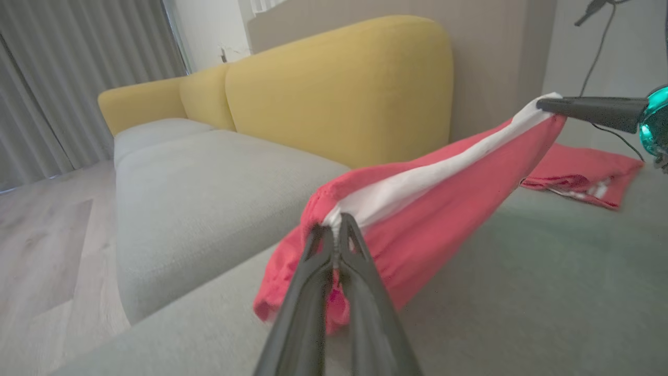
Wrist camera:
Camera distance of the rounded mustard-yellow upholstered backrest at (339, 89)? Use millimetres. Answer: 689 mm
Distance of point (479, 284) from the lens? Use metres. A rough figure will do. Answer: 0.24 m
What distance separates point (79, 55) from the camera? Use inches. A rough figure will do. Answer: 92 in
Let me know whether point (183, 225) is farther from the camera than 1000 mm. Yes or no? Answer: no
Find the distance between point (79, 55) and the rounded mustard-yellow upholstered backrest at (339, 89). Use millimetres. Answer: 3136 mm
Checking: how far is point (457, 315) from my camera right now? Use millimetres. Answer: 219 mm
